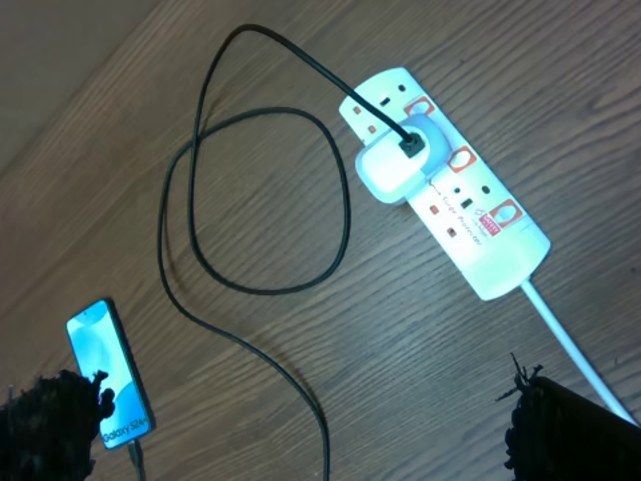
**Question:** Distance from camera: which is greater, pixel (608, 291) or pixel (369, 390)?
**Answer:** pixel (369, 390)

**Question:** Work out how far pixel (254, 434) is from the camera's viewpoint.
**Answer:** approx. 425mm

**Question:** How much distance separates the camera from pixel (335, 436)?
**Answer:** approx. 396mm

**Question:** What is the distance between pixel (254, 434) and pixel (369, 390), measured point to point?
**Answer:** approx. 129mm

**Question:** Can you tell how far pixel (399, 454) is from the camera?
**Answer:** approx. 375mm

